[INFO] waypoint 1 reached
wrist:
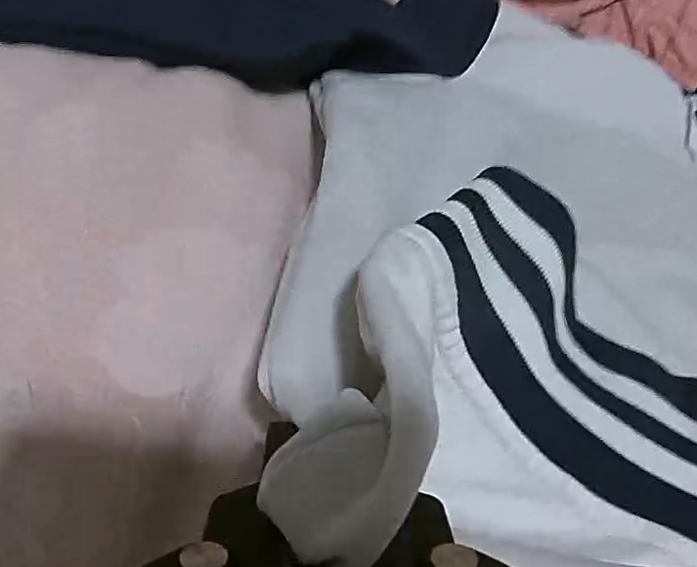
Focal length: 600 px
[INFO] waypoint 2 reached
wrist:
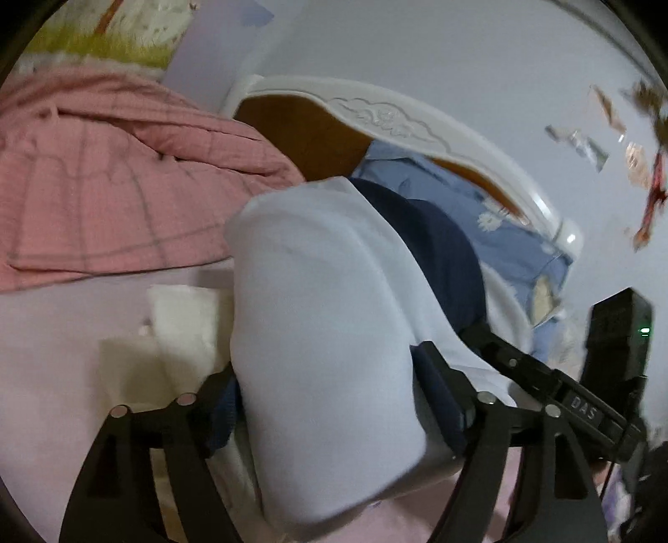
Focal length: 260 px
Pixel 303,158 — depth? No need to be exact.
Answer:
around 80 centimeters
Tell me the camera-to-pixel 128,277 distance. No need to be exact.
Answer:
around 26 centimeters
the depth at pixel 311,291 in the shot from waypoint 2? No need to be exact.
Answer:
around 10 centimeters
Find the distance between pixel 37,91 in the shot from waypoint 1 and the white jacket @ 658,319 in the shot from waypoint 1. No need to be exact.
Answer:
around 28 centimeters
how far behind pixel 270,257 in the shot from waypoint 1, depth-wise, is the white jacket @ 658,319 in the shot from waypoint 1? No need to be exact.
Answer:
around 3 centimeters
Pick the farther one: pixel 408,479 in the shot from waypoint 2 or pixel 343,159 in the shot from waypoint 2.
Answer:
pixel 343,159 in the shot from waypoint 2
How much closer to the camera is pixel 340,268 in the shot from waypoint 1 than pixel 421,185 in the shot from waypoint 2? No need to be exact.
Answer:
42 centimeters
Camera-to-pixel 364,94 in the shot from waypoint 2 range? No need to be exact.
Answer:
around 70 centimeters
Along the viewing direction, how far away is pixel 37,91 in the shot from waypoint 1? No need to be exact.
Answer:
around 23 centimeters
